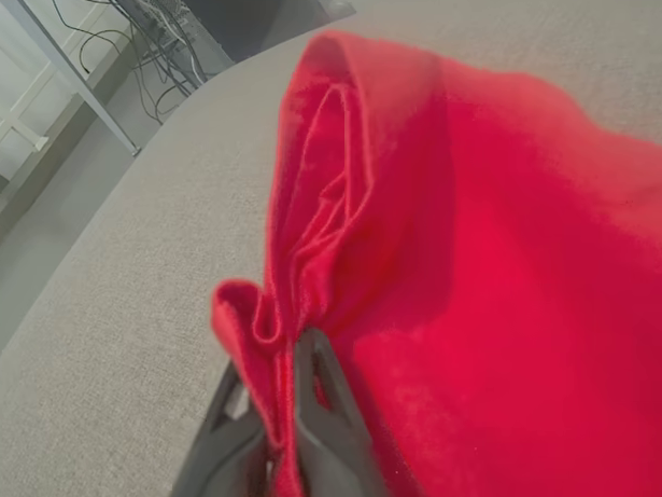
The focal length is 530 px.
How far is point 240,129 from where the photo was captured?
0.397 meters

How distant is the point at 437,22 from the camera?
0.325 meters

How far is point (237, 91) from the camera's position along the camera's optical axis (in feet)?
1.534

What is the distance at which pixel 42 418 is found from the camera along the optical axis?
1.034 ft

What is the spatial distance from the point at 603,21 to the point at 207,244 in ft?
0.722

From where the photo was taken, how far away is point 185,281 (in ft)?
0.994

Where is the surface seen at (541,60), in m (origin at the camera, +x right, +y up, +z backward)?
(0.089, 0.079, -0.244)

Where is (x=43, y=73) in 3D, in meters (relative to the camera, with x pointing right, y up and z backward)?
(-1.212, 0.737, -2.185)

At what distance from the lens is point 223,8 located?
152.0 cm

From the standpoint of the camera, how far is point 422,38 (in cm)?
32.0

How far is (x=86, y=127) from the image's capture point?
2.289 metres

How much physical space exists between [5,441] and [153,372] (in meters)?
0.159

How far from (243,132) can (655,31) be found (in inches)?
9.91

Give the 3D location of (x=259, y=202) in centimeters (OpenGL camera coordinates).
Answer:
(-4.2, 2.6, -30.6)

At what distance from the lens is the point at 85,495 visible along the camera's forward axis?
0.808ft
